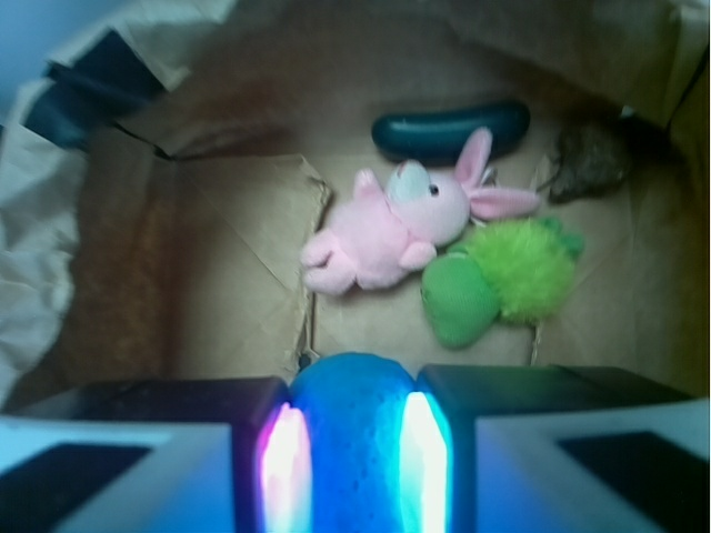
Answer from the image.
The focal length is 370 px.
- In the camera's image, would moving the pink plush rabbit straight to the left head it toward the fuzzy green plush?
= no
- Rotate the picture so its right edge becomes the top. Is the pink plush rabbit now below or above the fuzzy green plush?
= below
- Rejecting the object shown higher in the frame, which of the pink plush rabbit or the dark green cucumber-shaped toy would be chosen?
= the pink plush rabbit
